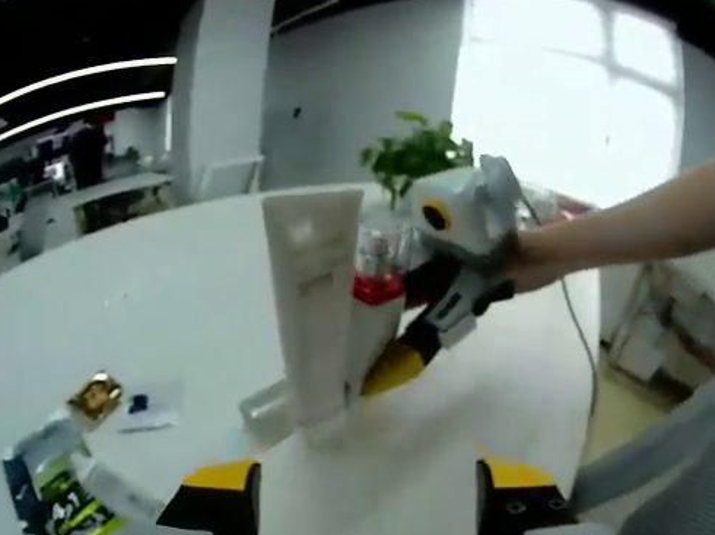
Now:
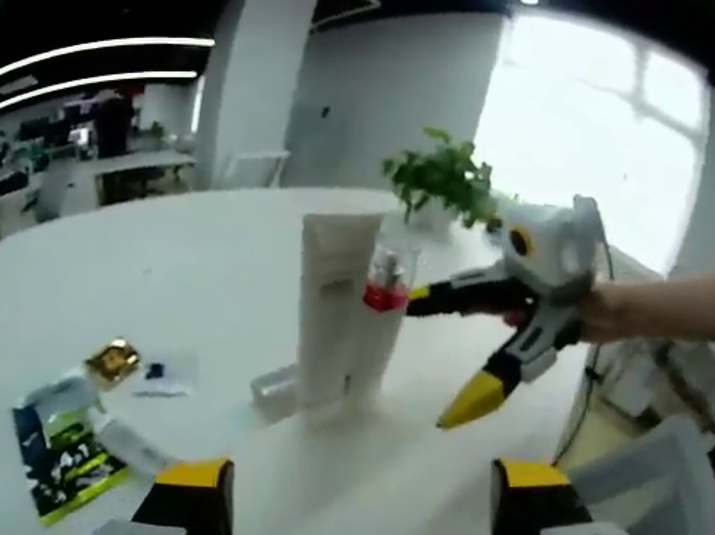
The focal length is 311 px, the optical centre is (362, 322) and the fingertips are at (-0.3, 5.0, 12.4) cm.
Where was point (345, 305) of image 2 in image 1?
[329, 302]
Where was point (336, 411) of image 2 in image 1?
[337, 427]
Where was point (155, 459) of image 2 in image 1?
[141, 506]
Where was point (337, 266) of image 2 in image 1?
[314, 258]
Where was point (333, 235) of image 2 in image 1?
[303, 222]
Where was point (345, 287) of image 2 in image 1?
[326, 282]
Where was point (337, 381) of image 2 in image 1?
[335, 392]
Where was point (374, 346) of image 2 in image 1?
[371, 345]
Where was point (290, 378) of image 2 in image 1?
[282, 395]
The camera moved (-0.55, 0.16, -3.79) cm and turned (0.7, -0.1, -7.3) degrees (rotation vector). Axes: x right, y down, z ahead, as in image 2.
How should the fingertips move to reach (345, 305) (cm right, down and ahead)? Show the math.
Match in image 1: (329, 302)
Lens distortion: small
Without the rotation = (329, 302) rotated by (-0.7, 0.1, 7.3) degrees = (332, 302)
Disparity in x = 332 - 345 = -13 px
Pixels from centre = 332 - 362 = -30 px
Depth = (focal length * move right - pixels from centre * move ahead) / disparity = (311 * (-0.55) - (-30) * (-3.79)) / (-13) = (-171.05 - 113.7) / (-13) = -284.75 / (-13) = 21.9 cm
Right of the camera = (x - centre x) * depth / focal length = (345 - 362) * 21.9 / 311 = -1.2 cm
Down from the camera = (y - centre y) * depth / focal length = (305 - 322) * 21.9 / 311 = -1.2 cm
Offset = (right, down, depth) - fingertips = (-1.2, -1.2, 21.9) - (-0.3, 5.0, 12.4) = (-0.9, -6.2, 9.5) cm
Would the fingertips close on that exact spot? no
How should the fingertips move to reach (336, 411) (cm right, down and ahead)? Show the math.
Match in image 1: (337, 427)
Lens distortion: too large to triangulate
Depth ~ 28.6 cm
Right of the camera ~ -2.4 cm
Down from the camera ~ 8.5 cm
Offset = (right, down, depth) - fingertips = (-2.4, 8.5, 28.6) - (-0.3, 5.0, 12.4) = (-2.1, 3.5, 16.2) cm
Would the fingertips close on that exact spot? no
